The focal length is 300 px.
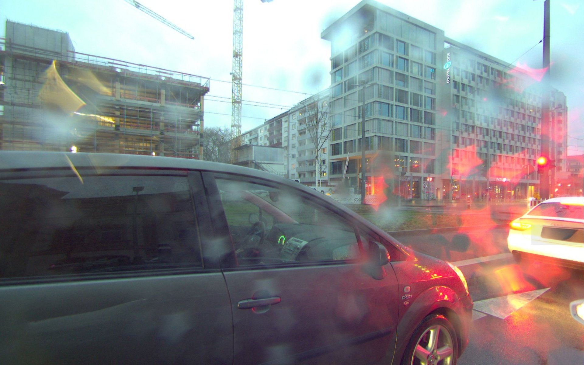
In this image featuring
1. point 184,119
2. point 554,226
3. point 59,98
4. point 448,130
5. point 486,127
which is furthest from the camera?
point 486,127

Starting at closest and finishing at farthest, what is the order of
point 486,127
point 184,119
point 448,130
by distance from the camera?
1. point 184,119
2. point 448,130
3. point 486,127

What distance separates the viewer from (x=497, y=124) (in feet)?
239

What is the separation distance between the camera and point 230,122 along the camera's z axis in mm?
66538

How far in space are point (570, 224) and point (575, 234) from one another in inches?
6.1

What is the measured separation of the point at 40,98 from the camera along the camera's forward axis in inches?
1384

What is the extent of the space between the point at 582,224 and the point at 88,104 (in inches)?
1737

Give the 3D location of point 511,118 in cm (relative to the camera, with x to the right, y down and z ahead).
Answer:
(5500, -1615, 7598)

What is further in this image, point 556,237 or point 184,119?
point 184,119

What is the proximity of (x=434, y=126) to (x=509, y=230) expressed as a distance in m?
64.9

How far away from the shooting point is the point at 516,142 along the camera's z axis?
76.9 meters

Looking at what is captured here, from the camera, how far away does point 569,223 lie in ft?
16.4

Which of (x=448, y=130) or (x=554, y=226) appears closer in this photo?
(x=554, y=226)

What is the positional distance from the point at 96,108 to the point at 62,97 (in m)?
3.70

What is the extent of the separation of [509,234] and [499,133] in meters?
82.7

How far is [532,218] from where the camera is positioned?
5.40 meters

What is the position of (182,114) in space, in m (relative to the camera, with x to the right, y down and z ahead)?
(-16.69, -10.14, 44.84)

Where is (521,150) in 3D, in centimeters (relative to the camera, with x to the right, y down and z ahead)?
(5974, -861, 7879)

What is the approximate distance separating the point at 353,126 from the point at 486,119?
34.8 meters

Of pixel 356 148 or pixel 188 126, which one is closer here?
pixel 188 126

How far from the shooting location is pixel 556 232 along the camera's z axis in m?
5.09

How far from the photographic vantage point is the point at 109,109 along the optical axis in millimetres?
37835

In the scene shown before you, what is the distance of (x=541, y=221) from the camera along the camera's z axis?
17.3 feet
